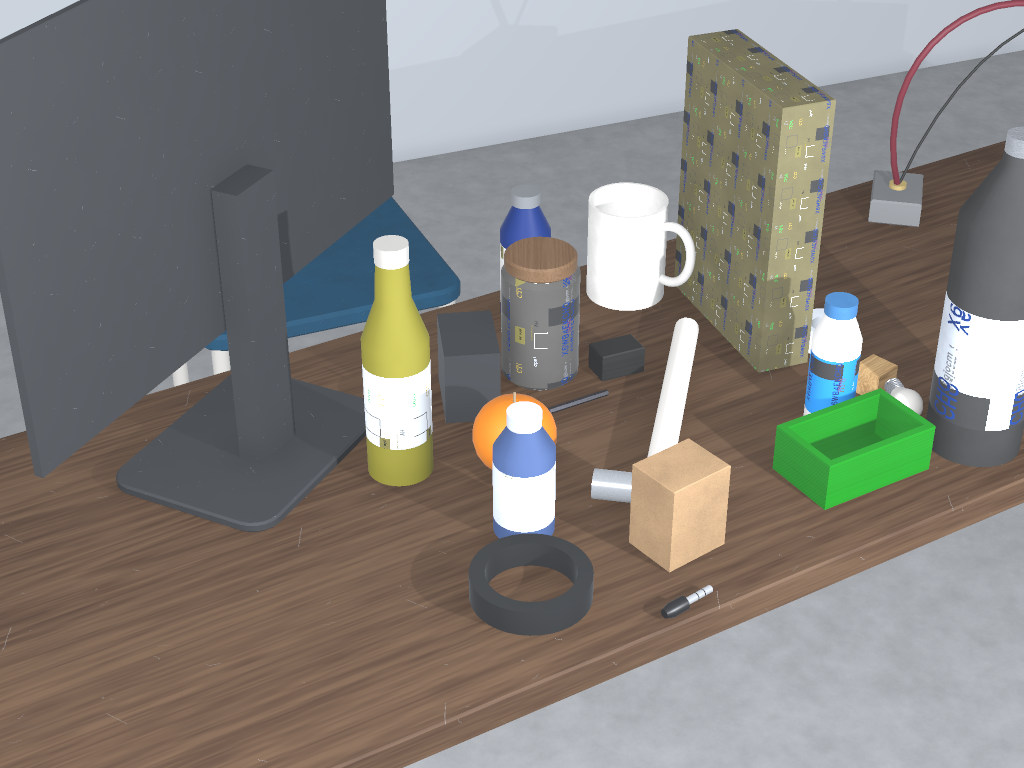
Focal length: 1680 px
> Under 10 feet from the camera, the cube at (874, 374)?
Yes
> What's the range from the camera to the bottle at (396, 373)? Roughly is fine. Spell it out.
Five feet
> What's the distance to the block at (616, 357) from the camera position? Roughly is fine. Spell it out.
Five feet
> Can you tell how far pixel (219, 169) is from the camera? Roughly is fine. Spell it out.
Five feet
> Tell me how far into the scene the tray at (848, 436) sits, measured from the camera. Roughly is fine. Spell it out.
Five feet
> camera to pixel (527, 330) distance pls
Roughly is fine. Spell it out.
Five feet
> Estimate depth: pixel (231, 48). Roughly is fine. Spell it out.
Five feet
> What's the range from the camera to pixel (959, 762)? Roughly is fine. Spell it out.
Eight feet
